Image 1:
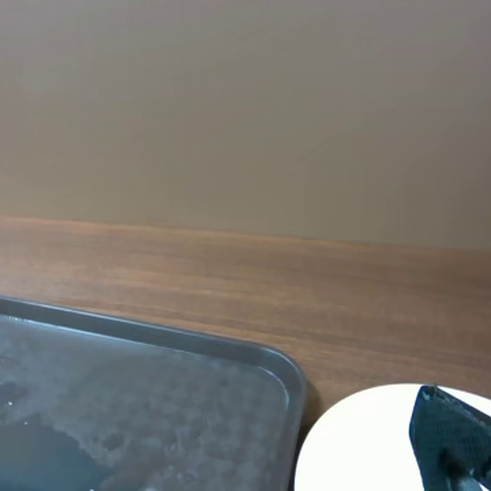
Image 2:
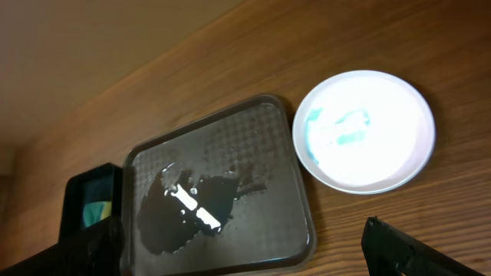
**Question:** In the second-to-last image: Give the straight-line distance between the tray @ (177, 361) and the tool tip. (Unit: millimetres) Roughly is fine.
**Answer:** 304

